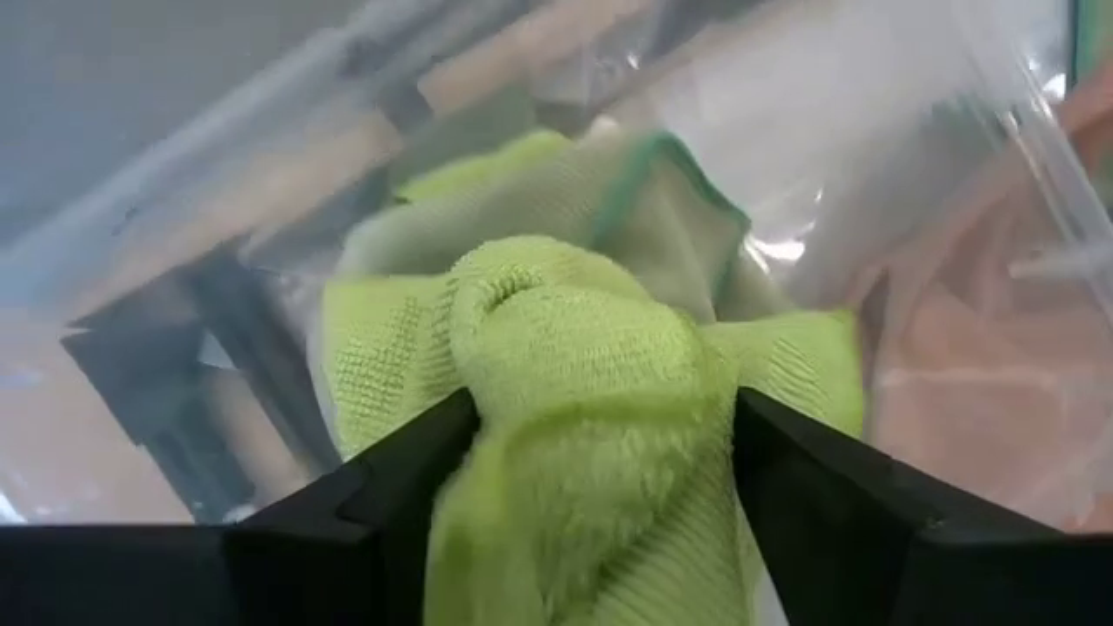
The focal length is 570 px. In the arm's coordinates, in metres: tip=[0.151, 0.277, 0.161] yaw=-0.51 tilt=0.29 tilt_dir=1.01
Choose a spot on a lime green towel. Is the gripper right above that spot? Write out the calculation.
Lime green towel: pixel (592, 348)
Spot straight below the gripper: (612, 416)
Offset right in the picture ≈ -0.005 m
Offset up in the picture ≈ 0.015 m
Picture right, in the arm's axes = (cos(yaw), sin(yaw)) = (cos(-0.51), sin(-0.51)) = (0.873, -0.488)
Picture up, in the arm's axes = (-sin(yaw), cos(yaw)) = (0.488, 0.873)
Move = offset right · picture right + offset up · picture up = -0.005 · (0.873, -0.488) + 0.015 · (0.488, 0.873) = (0.003, 0.016) m
New position = tip + move = (0.151, 0.277) + (0.003, 0.016) = (0.154, 0.293) m
Length of the move = √(0.003² + 0.016²) = 0.016 m
Lined up (within 0.02 m)? 0.016 < 0.02, so yes
